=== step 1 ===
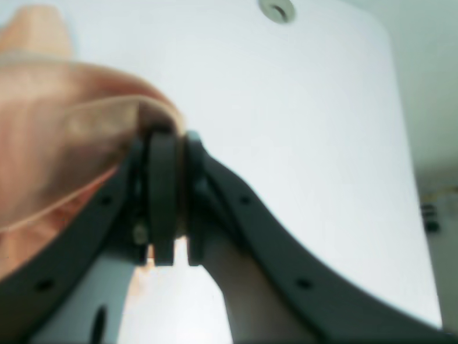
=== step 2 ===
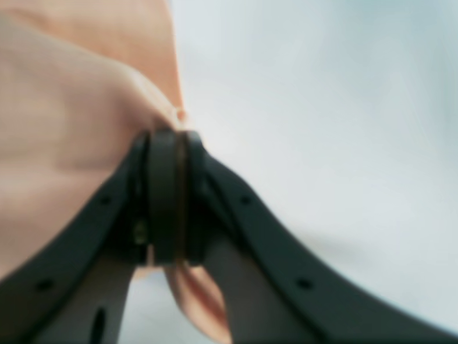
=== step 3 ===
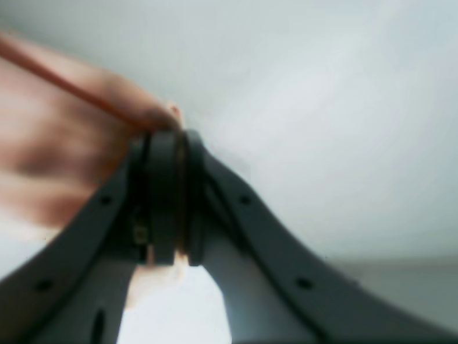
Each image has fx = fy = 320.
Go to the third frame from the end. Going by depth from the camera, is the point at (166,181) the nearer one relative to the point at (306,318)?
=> no
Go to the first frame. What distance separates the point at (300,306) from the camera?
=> 5.6 cm
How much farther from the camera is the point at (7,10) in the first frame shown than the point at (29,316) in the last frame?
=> 24.3 cm
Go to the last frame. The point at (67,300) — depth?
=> 5.1 cm
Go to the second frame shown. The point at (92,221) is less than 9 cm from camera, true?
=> yes
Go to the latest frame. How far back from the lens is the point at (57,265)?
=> 5.8 cm
